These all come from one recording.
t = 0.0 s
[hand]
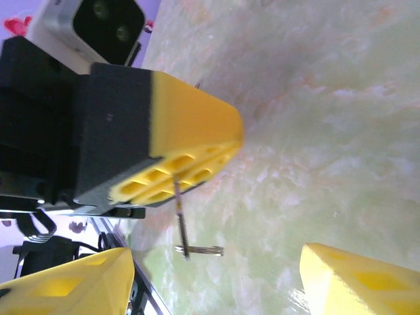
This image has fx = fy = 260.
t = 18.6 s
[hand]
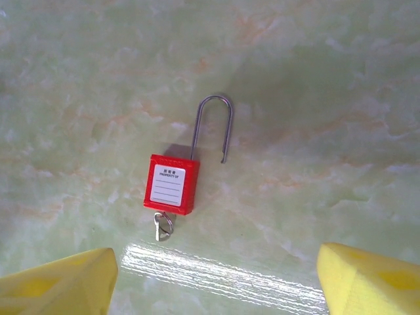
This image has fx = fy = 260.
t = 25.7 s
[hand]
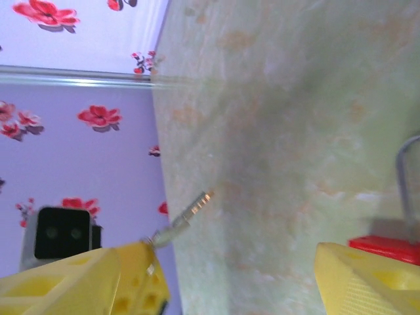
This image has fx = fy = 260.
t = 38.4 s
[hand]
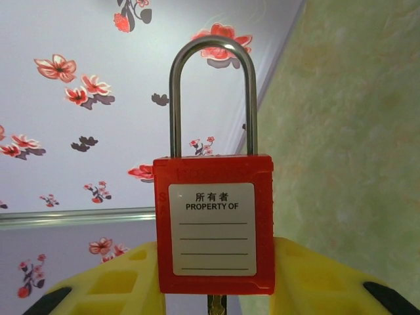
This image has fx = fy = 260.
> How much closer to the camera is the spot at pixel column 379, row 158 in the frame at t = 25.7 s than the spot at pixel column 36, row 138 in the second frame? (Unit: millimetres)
107 millimeters
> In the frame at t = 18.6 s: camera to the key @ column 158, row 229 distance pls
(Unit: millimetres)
231 millimeters
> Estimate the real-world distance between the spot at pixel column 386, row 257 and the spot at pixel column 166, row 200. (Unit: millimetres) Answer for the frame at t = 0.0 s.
128 millimeters
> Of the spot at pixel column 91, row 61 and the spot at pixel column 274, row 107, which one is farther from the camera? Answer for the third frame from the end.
The spot at pixel column 91, row 61
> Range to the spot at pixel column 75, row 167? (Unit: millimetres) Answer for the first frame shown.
113 millimeters
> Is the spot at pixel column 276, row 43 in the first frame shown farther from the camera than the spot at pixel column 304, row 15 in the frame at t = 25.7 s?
Yes
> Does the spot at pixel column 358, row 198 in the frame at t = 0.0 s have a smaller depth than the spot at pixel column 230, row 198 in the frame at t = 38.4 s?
No
